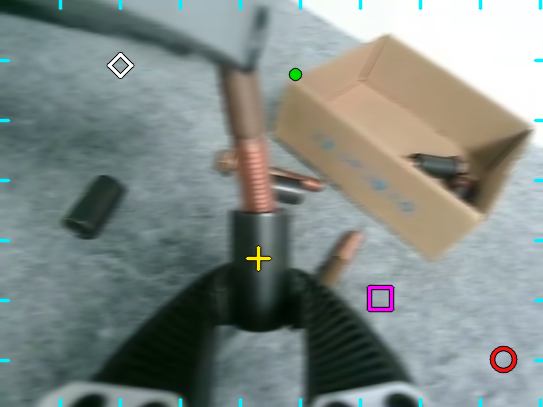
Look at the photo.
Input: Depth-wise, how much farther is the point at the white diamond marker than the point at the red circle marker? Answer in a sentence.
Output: The depth gap between the point at the red circle marker and the farther point at the white diamond marker is 7.7 cm.
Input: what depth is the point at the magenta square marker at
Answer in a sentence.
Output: The point at the magenta square marker is at a depth of 23.0 cm.
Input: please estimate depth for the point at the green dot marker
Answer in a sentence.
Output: The camera's distance to the point at the green dot marker comes out to 36.5 cm.
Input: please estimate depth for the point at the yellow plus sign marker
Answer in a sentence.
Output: The point at the yellow plus sign marker lies at roughly 10.5 cm from the camera.
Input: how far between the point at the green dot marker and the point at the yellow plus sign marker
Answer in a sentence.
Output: The distance of the point at the green dot marker from the point at the yellow plus sign marker is about 29.5 cm.
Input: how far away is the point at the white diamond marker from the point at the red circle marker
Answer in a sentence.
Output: The direct distance between the point at the red circle marker and the point at the white diamond marker works out to 33.6 cm.
